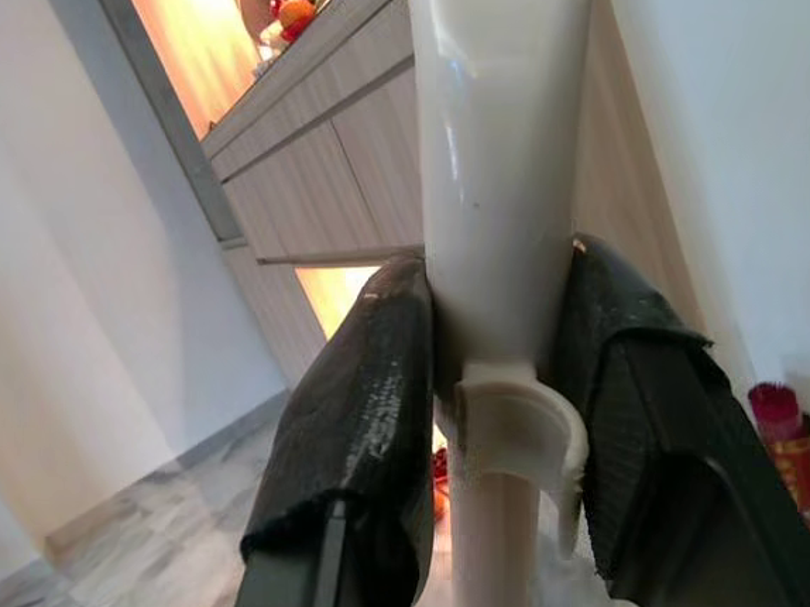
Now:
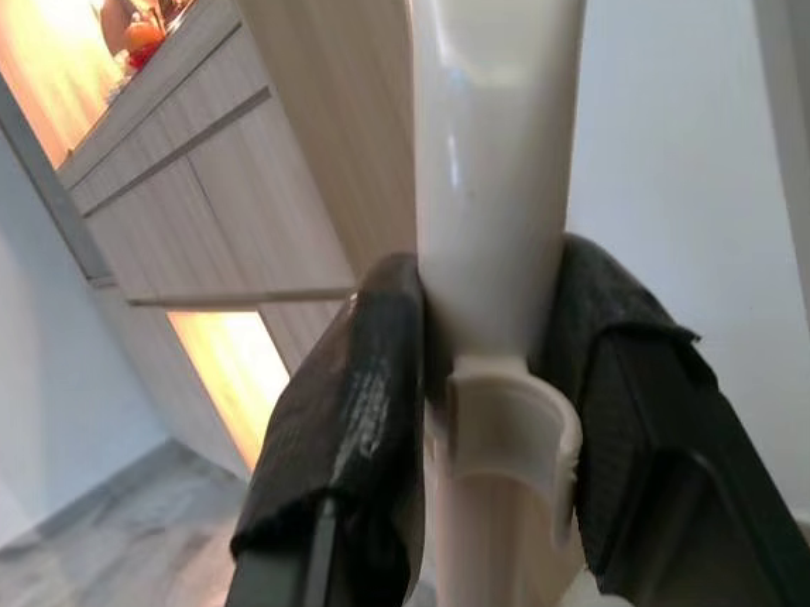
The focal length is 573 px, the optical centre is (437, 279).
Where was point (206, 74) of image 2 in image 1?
[358, 42]
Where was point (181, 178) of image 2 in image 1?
[323, 141]
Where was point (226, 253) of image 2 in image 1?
[361, 211]
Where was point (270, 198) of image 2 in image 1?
[410, 157]
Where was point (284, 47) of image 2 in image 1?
hidden
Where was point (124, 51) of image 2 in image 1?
[276, 26]
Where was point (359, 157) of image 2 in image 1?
hidden
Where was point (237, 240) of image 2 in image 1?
[373, 198]
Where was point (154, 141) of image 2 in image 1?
[300, 108]
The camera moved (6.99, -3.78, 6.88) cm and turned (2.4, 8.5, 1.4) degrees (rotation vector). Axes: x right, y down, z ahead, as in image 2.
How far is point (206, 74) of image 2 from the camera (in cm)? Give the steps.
In image 1: (358, 42)
Lens distortion: small
Corrected for the turn = (358, 42) rotated by (-2.4, -8.5, -1.4) degrees = (265, 66)
Shift in x = 265 − 206 = 59 px
Pixels from centre = 265 − 437 = -172 px
Depth = (focal length × move right − pixels from centre × move ahead) / shift = (573 × 6.99 − (-172) × 6.88) / 59 = (4005.27 − (-1183.36)) / 59 = 5188.63 / 59 = 87.9 cm
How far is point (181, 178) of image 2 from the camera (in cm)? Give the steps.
In image 1: (323, 141)
Lens distortion: small
Corrected for the turn = (323, 141) rotated by (-2.4, -8.5, -1.4) degrees = (230, 165)
Shift in x = 230 − 181 = 49 px
Pixels from centre = 230 − 437 = -207 px
Depth = (focal length × move right − pixels from centre × move ahead) / shift = (573 × 6.99 − (-207) × 6.88) / 49 = (4005.27 − (-1424.16)) / 49 = 5429.43 / 49 = 110.8 cm
